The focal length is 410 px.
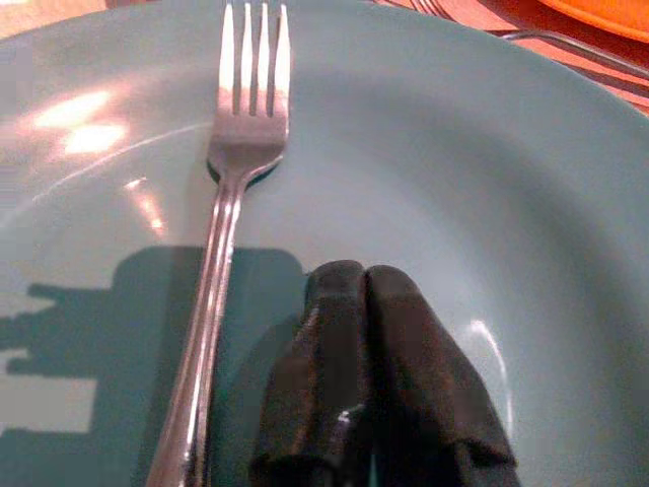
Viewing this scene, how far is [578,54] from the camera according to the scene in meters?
0.16

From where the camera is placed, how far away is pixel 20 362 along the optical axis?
0.309 ft

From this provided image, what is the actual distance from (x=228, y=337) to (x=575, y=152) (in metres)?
0.10

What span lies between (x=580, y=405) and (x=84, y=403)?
0.11 m

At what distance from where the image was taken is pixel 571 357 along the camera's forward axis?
93 mm

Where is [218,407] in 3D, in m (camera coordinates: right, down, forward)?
(-0.022, 0.033, 0.084)

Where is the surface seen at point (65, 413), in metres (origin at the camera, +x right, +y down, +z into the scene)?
(-0.058, 0.037, 0.090)

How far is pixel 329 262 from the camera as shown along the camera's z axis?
9.7 cm

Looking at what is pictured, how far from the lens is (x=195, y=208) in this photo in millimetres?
119

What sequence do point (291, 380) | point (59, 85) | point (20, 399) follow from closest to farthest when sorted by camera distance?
point (291, 380) → point (20, 399) → point (59, 85)

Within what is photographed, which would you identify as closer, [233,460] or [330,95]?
[233,460]

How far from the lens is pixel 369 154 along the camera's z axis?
0.12 m

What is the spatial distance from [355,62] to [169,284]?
0.271 feet

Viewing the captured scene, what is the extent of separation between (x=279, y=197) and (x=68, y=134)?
2.37 inches

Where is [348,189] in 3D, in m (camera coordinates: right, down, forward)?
(0.006, -0.015, 0.119)

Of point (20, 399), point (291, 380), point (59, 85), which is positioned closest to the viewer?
point (291, 380)

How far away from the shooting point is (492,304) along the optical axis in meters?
0.10

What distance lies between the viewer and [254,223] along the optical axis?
10.9 cm

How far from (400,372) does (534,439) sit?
46 mm

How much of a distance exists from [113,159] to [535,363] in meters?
0.13

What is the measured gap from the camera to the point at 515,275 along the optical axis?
105mm

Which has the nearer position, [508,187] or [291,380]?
[291,380]

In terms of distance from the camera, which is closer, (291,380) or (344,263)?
(291,380)
